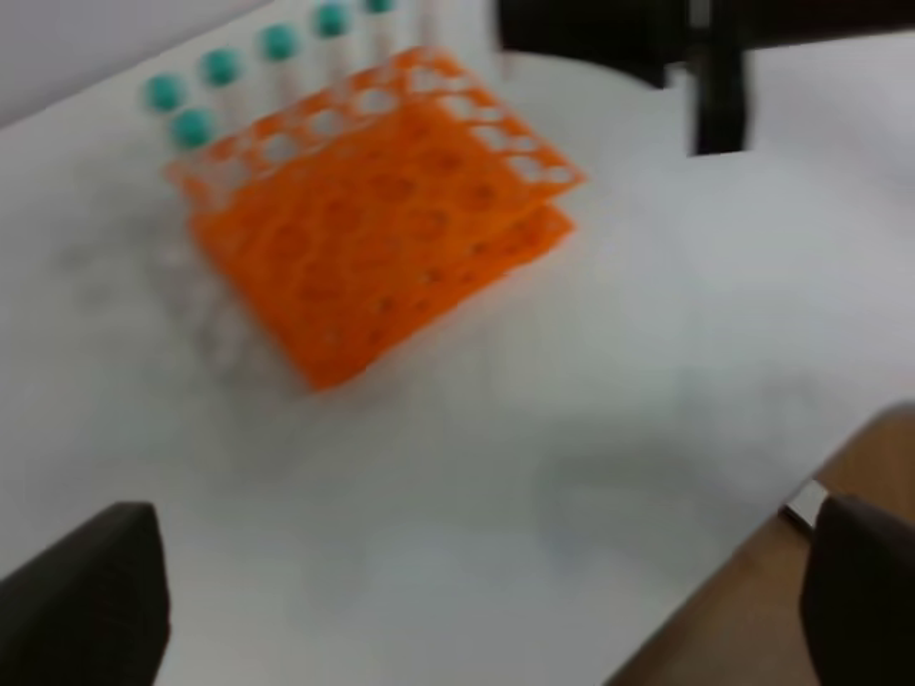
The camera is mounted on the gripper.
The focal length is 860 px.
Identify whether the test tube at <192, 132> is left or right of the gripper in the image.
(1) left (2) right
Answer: (1) left
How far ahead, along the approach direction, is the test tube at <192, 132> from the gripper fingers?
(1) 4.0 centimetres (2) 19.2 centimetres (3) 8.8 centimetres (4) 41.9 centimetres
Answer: (4) 41.9 centimetres
